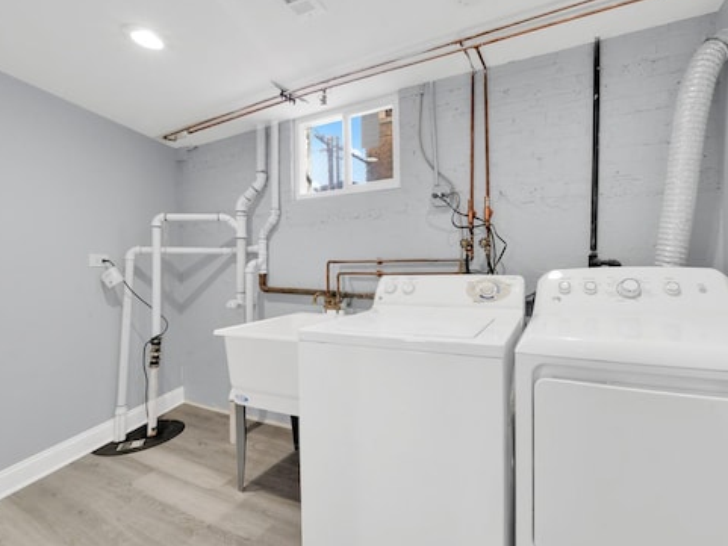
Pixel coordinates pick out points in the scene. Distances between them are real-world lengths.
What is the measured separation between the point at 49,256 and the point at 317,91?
2.03 meters

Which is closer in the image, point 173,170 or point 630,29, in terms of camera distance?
point 630,29

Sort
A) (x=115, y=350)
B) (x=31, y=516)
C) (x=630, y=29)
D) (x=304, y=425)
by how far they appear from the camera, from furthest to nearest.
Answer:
(x=115, y=350) → (x=31, y=516) → (x=630, y=29) → (x=304, y=425)

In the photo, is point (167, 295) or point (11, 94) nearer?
point (11, 94)

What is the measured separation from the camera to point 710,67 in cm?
114

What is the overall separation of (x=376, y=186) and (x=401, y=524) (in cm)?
184

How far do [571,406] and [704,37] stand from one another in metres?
1.87

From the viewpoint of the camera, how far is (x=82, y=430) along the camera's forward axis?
97.1 inches

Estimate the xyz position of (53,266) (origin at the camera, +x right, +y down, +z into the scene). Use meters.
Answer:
(-1.98, -0.04, 2.37)

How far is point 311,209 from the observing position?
2.50 meters

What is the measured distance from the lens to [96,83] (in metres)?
2.25

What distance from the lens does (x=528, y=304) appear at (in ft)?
5.54

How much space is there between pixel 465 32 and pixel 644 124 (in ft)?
3.27

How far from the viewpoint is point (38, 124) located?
7.58 feet

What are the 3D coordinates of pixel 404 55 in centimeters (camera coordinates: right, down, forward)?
(25, -121, 179)

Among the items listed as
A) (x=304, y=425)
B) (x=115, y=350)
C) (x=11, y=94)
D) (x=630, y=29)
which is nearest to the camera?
(x=304, y=425)

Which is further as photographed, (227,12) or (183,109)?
(183,109)

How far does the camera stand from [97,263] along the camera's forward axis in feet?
8.48

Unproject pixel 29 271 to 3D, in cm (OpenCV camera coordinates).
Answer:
(-202, -1, 225)

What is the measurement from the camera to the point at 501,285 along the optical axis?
144 cm

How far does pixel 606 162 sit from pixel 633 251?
0.47m

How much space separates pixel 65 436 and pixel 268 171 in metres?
2.27

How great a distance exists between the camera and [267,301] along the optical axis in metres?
2.75
